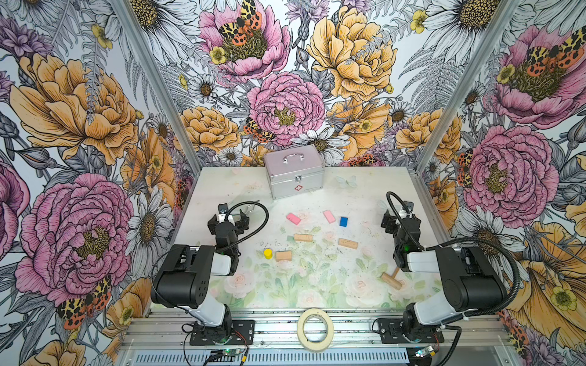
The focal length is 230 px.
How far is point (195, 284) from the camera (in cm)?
46.0
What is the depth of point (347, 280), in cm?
86.6
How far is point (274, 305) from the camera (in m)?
0.810
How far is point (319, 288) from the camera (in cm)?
84.6
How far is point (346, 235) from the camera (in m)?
0.990
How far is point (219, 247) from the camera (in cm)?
72.7
